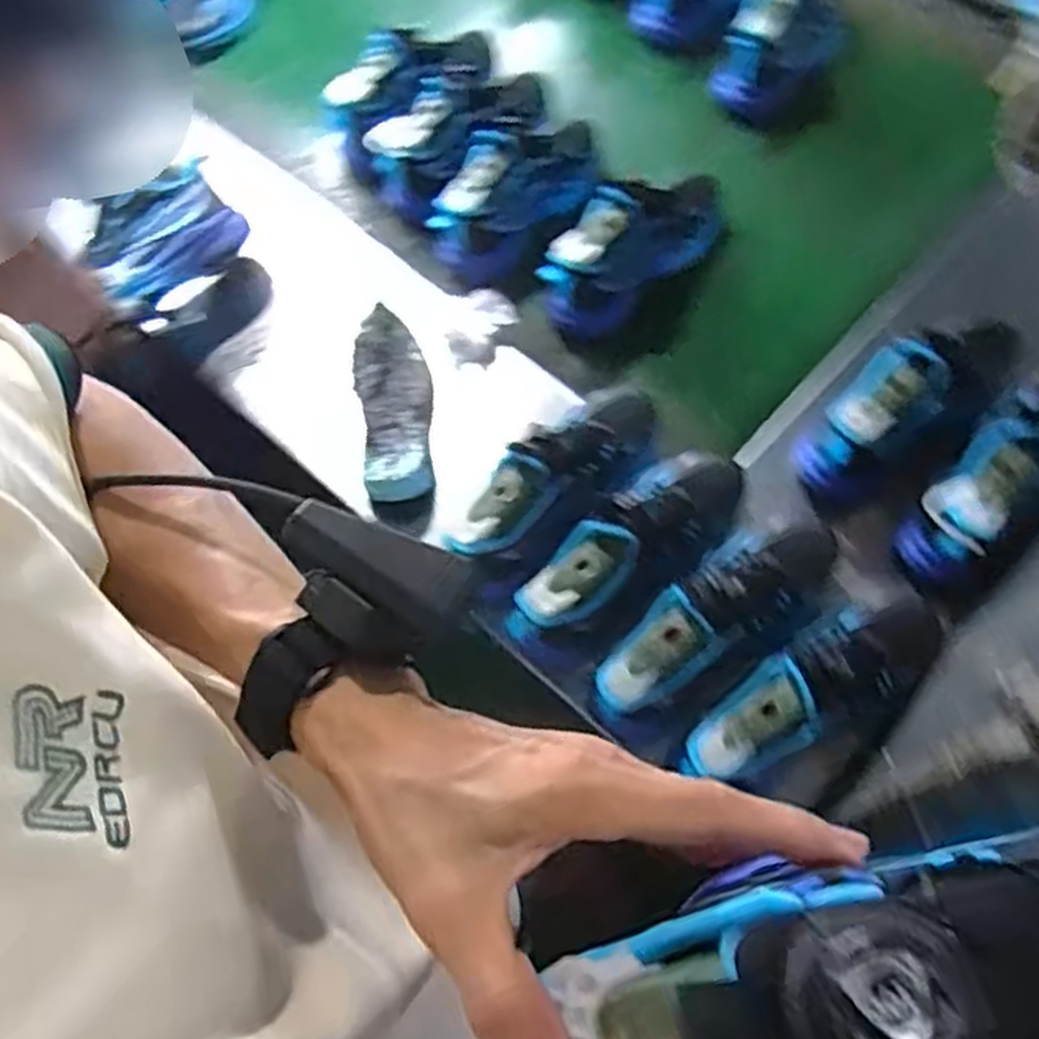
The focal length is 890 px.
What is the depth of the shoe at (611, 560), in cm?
75.6
